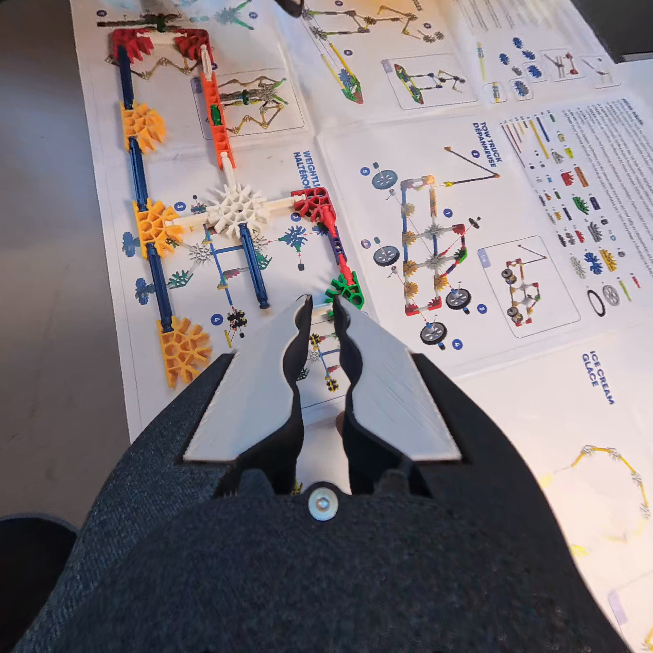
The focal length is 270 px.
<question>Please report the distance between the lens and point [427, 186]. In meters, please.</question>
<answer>0.196 m.</answer>
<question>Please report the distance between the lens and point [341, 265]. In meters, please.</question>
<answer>0.171 m.</answer>
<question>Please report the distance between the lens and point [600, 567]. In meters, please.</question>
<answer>0.148 m.</answer>
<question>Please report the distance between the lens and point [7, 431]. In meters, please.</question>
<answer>0.134 m.</answer>
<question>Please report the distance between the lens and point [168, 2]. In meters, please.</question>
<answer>0.207 m.</answer>
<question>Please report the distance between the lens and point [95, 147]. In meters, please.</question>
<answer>0.174 m.</answer>
